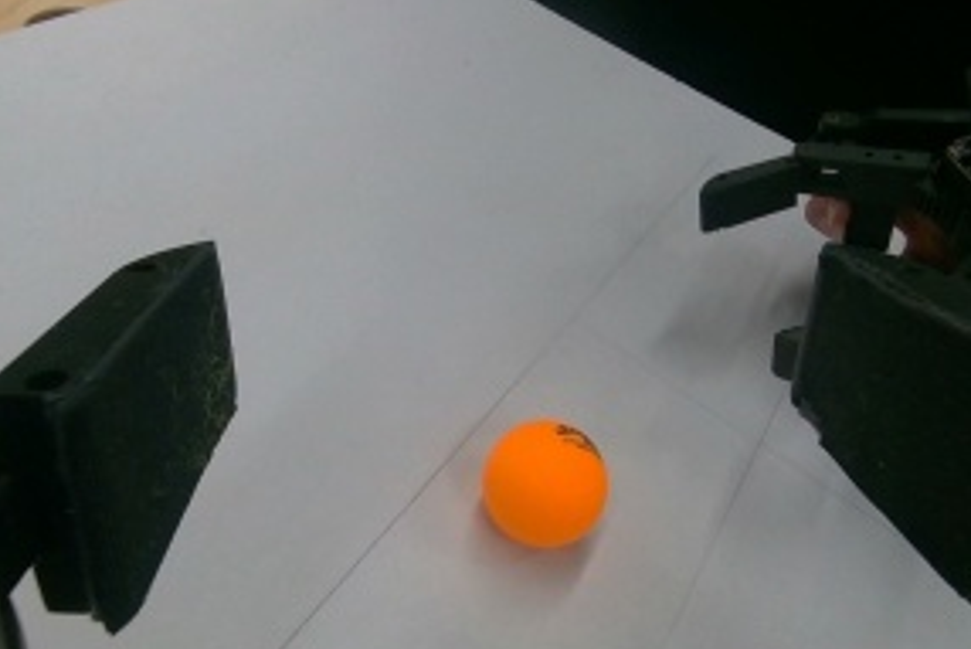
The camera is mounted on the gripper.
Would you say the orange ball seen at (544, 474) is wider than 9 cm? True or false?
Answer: False
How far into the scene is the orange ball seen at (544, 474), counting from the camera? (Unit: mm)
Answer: Measured from the camera, the orange ball seen at (544, 474) is 221 mm away.
